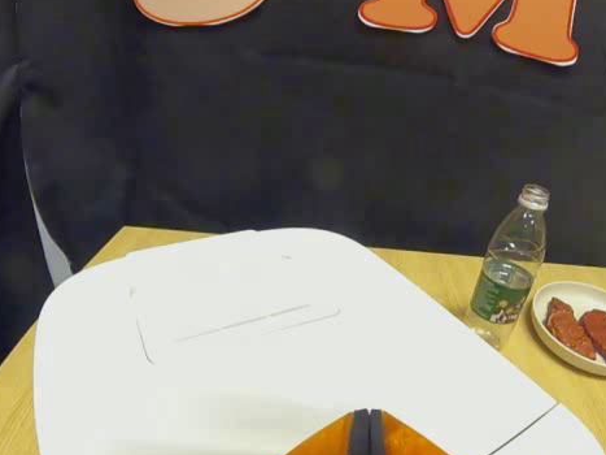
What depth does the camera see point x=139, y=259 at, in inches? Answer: Looks like 11.0 in.
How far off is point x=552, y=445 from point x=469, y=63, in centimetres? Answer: Just about 59.7 cm.
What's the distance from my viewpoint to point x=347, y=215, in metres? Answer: It's roughly 0.728 m from the lens.
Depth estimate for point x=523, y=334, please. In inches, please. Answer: Estimated at 17.8 in.
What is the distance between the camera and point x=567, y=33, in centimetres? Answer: Somewhere near 48.7 cm.
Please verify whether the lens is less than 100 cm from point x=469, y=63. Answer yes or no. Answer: Yes
